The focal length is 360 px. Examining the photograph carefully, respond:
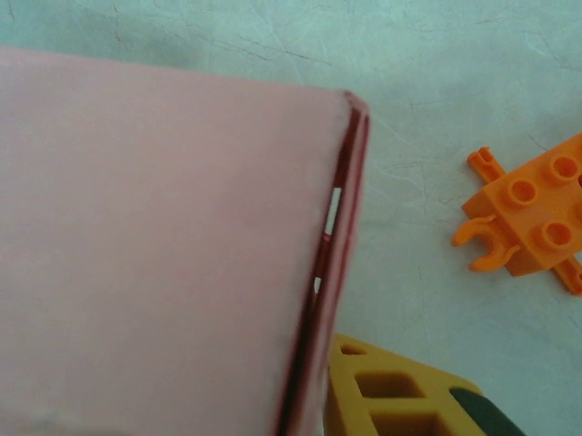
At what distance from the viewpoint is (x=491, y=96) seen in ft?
0.482

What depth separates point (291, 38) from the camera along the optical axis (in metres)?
0.164

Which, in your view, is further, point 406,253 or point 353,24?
point 353,24

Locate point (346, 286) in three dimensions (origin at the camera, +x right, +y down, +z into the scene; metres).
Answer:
(0.022, 0.025, 0.131)

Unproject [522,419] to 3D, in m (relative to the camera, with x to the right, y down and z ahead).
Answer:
(0.076, 0.065, 0.114)

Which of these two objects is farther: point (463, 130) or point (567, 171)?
point (463, 130)

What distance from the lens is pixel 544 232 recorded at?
107mm

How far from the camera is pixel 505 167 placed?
138 mm

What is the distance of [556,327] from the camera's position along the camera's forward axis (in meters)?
0.121

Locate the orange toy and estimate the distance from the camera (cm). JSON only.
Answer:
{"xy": [532, 219], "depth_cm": 11.3}

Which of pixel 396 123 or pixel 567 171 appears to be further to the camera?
pixel 396 123

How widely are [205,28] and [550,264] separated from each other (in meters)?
0.172

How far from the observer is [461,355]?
0.121 m

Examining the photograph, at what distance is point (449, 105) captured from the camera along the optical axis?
14.7cm

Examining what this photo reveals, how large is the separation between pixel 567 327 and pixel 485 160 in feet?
0.211

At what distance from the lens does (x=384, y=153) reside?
0.144 metres

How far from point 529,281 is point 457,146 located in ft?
0.185

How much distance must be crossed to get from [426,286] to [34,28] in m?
0.223

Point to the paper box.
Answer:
(155, 246)
